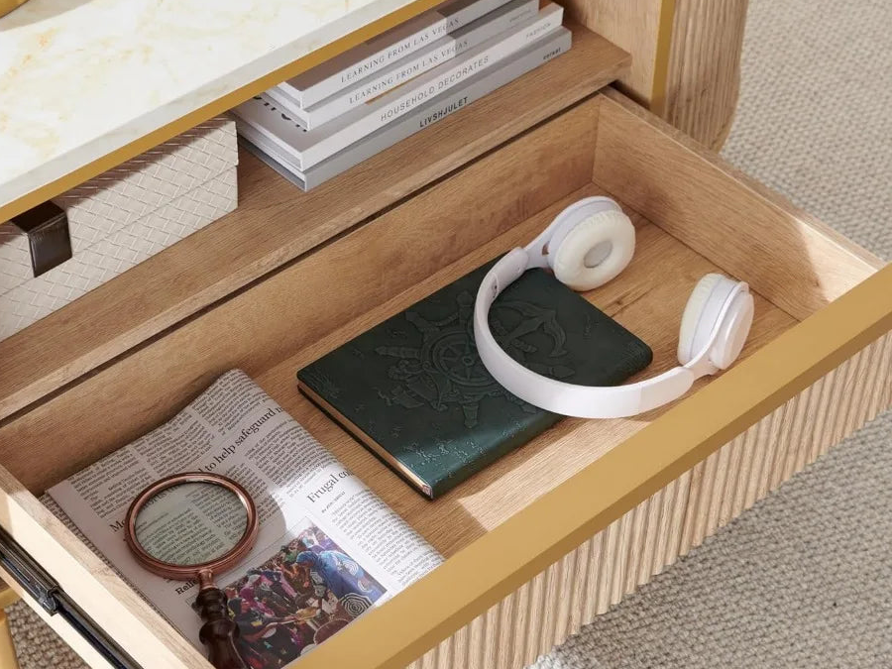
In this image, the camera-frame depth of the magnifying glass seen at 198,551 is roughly 1773 millimetres.
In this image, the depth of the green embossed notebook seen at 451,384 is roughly 1892 millimetres.
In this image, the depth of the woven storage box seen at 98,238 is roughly 1779 millimetres.
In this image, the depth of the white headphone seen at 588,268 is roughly 1954 millimetres.
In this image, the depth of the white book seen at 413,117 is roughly 1927 millimetres.
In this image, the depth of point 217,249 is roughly 1836 millimetres.
